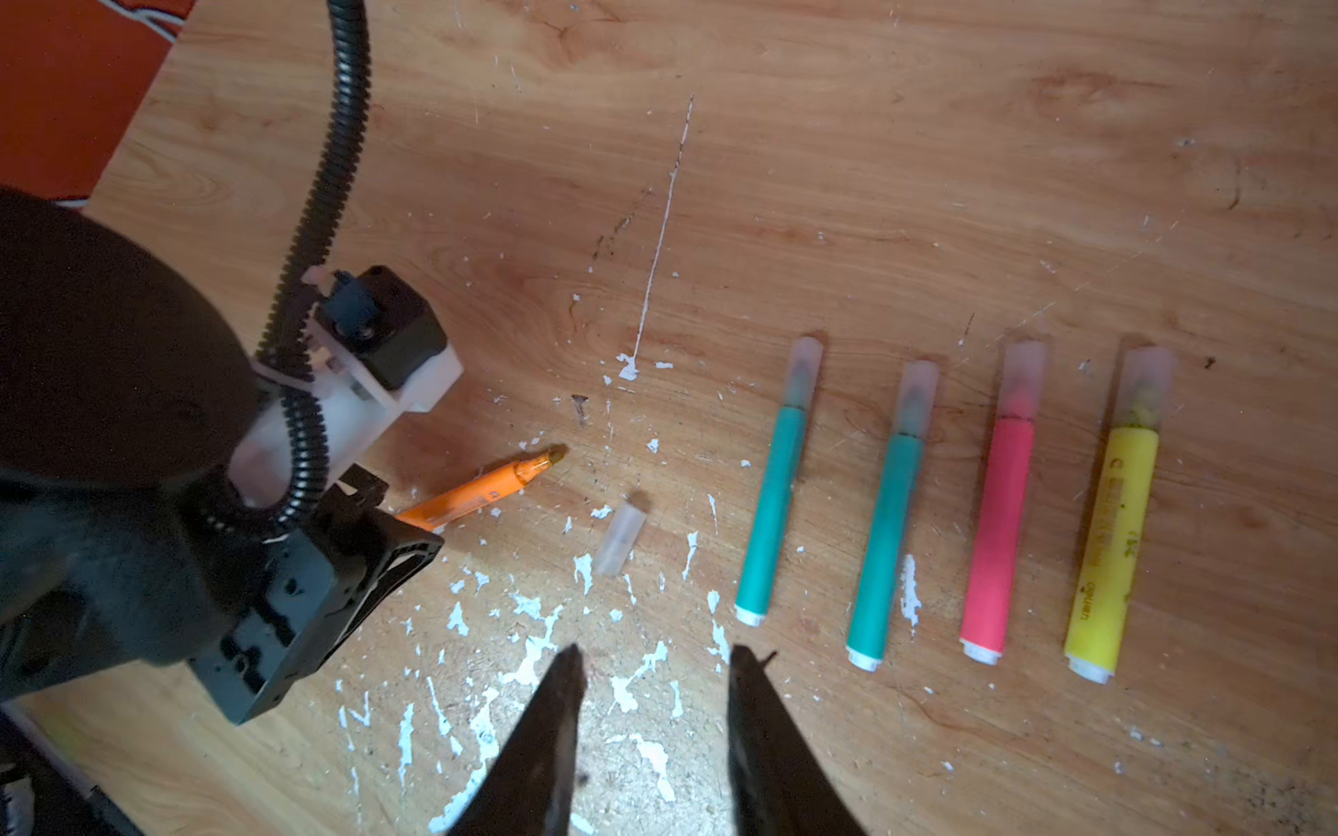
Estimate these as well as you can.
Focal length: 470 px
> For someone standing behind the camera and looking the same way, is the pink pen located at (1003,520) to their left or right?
right
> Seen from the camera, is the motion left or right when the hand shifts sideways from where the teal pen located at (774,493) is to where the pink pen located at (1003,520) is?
right
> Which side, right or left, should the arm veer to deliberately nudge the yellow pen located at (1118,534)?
right
